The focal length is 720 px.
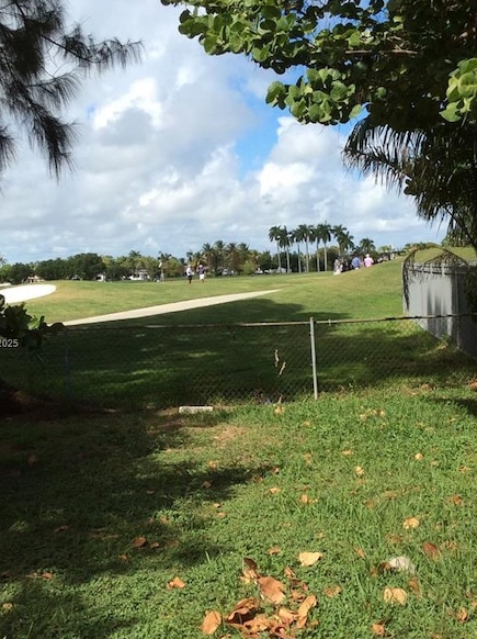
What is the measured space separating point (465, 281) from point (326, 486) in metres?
6.78

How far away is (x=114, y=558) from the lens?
3.90m

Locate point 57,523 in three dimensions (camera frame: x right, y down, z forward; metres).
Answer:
(-1.16, 1.30, 4.55)

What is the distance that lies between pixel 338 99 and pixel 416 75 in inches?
24.7

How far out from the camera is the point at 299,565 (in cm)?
366

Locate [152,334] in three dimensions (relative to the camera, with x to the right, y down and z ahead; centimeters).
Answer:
(-210, 37, 1768)

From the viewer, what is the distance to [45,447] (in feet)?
22.1

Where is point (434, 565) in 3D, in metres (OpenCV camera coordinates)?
(0.97, 1.22, 3.53)

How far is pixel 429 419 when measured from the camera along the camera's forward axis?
699cm

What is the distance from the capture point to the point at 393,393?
857 cm

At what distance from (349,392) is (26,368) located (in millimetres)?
6056

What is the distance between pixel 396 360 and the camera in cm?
1145

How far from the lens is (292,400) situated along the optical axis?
8438mm

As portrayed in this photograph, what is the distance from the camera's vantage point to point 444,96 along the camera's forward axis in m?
5.28

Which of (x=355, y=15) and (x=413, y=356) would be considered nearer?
(x=355, y=15)

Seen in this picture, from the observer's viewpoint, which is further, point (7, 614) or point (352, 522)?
point (352, 522)

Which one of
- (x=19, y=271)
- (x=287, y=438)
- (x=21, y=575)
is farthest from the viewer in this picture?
(x=19, y=271)

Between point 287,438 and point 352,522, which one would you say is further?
point 287,438

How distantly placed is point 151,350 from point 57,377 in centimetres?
333

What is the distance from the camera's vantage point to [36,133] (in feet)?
29.7

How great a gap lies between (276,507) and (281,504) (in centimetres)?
6

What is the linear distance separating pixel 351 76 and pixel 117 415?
463 cm

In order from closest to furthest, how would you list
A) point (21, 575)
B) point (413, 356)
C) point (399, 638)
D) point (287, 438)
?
point (399, 638)
point (21, 575)
point (287, 438)
point (413, 356)
